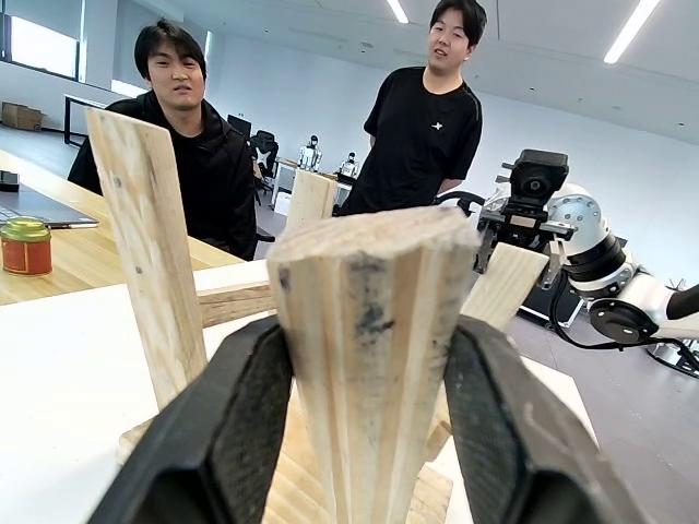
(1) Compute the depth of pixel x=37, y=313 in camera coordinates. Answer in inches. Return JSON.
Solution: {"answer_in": 14.7}
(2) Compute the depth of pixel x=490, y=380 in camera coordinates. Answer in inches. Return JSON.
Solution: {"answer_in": 2.5}
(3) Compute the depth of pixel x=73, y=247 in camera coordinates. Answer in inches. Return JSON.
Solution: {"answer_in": 22.6}
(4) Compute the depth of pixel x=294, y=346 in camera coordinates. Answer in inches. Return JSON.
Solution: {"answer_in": 3.3}
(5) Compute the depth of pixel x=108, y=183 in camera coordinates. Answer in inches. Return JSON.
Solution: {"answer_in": 5.2}
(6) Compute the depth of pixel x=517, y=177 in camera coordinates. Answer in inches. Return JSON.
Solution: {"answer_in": 11.4}
